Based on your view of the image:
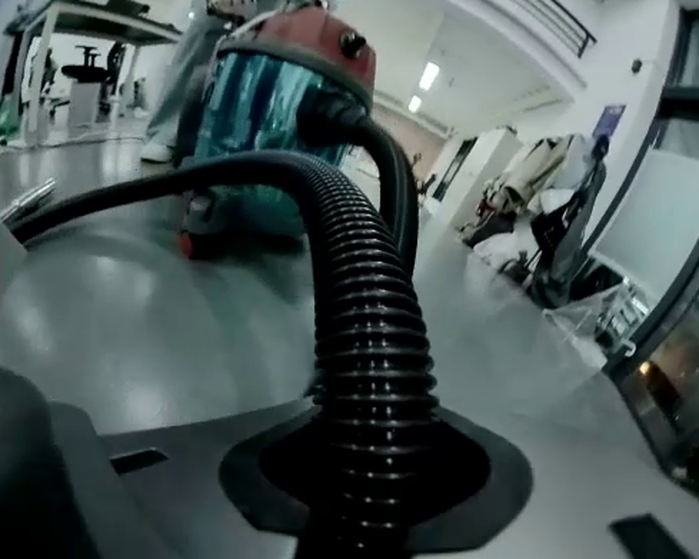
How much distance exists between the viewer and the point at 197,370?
0.203m

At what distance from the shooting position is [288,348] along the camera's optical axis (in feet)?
0.915

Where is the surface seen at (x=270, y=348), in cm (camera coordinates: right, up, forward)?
(-10.3, -8.7, 26.7)

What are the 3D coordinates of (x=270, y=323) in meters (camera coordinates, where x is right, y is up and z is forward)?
(-0.111, -0.061, 0.297)

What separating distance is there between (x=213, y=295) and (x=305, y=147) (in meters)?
0.281

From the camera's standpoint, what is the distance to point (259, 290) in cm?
33.3

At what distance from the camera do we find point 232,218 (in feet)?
1.176

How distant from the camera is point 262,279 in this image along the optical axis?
357 mm

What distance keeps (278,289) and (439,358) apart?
33.7 cm

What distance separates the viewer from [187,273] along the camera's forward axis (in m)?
0.291

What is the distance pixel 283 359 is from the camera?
0.263 meters

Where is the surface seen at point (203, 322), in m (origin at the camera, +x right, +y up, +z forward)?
(-0.185, -0.052, 0.249)

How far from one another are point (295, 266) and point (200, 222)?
0.185m

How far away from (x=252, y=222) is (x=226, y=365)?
263 mm

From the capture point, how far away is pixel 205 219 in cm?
31.5

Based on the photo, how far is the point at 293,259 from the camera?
44.2cm
